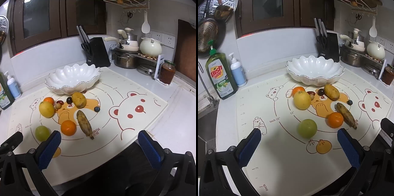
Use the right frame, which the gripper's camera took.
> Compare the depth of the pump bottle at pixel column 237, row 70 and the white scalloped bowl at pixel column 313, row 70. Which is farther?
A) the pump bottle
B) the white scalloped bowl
B
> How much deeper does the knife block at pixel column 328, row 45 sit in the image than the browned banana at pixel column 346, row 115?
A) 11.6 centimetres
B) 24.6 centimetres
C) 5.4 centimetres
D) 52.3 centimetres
B
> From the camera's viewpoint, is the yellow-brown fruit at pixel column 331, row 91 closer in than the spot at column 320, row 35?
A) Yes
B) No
A
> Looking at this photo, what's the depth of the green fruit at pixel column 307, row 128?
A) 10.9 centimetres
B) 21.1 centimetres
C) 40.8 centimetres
B
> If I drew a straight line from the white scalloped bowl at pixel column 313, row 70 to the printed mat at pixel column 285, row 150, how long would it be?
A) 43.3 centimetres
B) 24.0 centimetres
A
